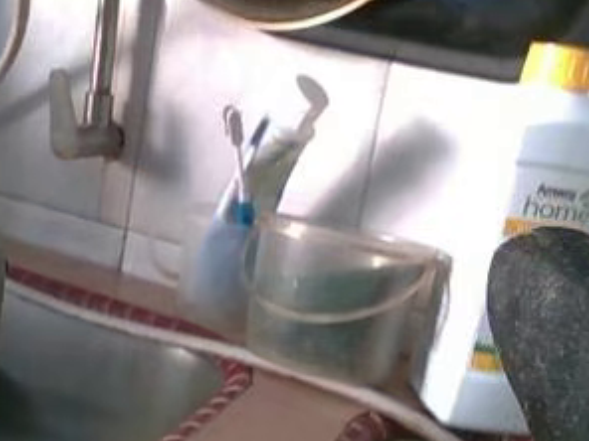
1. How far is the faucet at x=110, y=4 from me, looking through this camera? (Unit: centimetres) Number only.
61.6
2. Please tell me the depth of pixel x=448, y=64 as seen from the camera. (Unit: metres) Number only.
0.557
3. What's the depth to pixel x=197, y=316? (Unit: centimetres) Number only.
58.6
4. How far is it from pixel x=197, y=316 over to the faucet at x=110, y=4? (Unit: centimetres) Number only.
25.5
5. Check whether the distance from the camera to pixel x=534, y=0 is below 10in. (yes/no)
no
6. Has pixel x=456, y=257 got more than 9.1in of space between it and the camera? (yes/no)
yes
